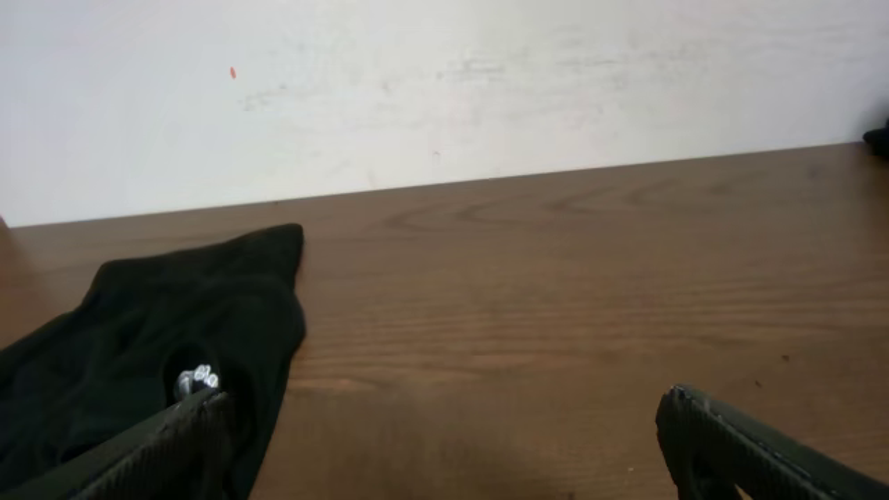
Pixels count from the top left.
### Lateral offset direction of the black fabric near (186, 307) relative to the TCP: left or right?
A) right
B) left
B

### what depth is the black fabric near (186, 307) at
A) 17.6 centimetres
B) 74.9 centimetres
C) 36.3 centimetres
C

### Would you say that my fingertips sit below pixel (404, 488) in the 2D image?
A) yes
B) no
B

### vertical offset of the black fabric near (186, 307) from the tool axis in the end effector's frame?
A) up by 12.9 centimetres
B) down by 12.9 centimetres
B

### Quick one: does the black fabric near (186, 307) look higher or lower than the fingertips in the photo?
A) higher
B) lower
A

